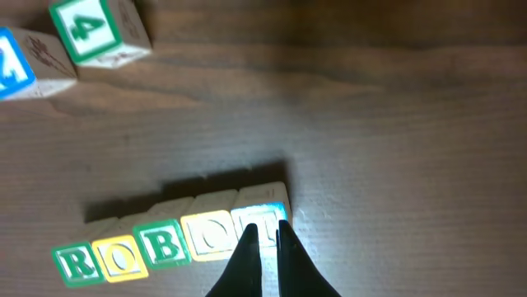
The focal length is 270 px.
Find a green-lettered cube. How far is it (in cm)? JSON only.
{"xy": [100, 25], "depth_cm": 13.1}
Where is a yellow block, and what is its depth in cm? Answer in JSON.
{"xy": [116, 250], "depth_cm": 16.2}
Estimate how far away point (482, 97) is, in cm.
14.9
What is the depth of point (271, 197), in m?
0.152
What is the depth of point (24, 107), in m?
0.179
